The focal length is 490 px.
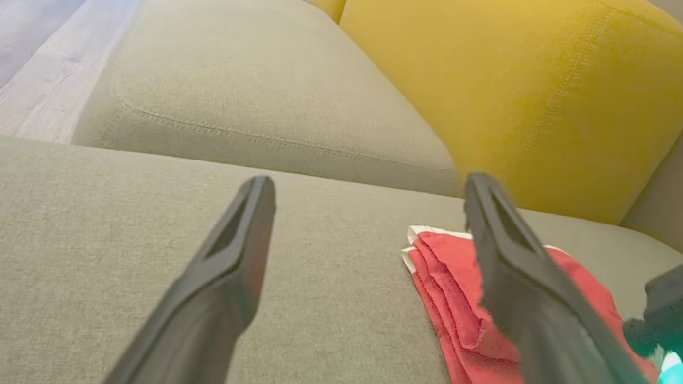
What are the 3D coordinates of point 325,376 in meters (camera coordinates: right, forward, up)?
(-0.009, 0.297, -0.104)

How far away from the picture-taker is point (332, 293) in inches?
13.93

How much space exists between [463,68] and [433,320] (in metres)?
0.63

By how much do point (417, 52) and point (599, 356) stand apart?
1038 mm

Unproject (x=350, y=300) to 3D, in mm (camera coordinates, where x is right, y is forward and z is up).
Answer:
(6, 355, -75)

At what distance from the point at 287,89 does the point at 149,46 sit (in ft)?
0.75

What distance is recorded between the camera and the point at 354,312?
0.35 meters

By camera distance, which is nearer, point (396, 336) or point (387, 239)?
point (396, 336)

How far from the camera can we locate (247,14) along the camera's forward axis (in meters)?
1.04

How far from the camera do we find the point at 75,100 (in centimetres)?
124.2

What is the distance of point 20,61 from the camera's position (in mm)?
1318

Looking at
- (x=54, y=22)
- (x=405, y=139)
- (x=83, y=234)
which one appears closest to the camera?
(x=83, y=234)

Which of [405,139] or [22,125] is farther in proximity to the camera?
[22,125]

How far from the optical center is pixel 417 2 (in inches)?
42.76

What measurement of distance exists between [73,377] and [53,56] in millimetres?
1452

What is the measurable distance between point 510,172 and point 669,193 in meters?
0.29

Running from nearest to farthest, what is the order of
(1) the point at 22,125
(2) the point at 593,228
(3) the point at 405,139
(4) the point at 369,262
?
(4) the point at 369,262 < (2) the point at 593,228 < (3) the point at 405,139 < (1) the point at 22,125

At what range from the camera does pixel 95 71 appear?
1.43 m

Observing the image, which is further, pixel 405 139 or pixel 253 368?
pixel 405 139

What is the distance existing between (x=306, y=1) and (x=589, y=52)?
3.734 feet

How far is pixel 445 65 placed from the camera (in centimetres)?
93.3

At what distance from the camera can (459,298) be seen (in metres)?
0.34

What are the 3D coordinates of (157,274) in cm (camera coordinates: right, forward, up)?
(-11.6, 31.9, -5.1)
